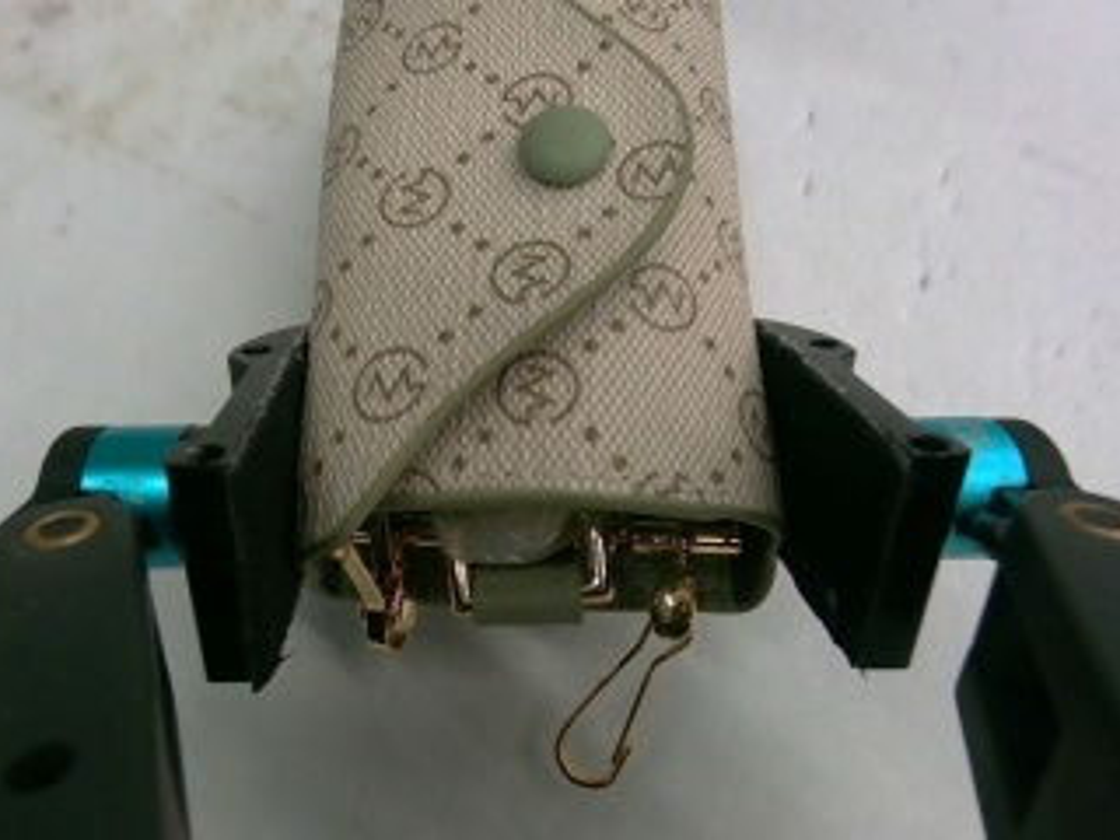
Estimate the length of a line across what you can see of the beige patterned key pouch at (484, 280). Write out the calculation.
Physical size ≈ 5.2 cm
Edges: (320, 280), (743, 280)
Apparent size = 743 − 320 = 423 px
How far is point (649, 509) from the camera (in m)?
0.080
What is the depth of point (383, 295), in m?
0.090
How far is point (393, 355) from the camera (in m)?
0.087
